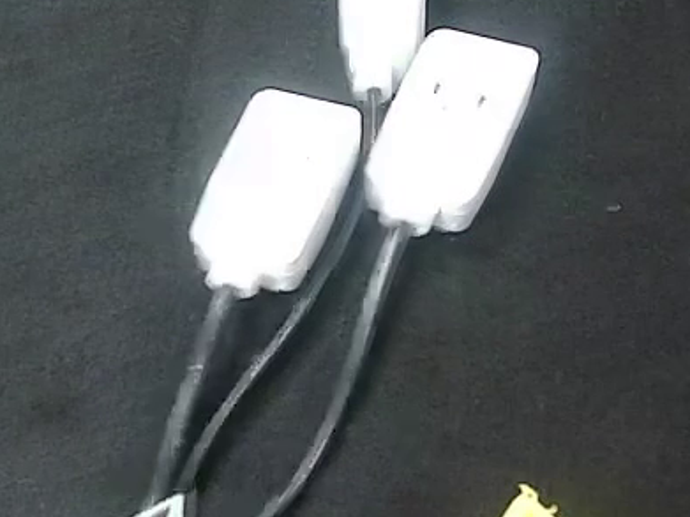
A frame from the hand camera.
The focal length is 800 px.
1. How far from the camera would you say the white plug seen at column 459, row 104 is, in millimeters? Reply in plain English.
The estimated depth of the white plug seen at column 459, row 104 from the camera is 200 millimeters.
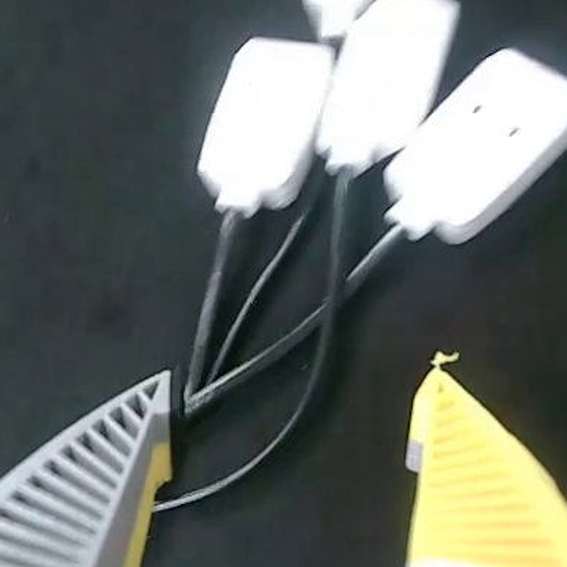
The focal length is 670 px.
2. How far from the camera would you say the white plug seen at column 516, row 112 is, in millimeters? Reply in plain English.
The estimated depth of the white plug seen at column 516, row 112 from the camera is 180 millimeters.
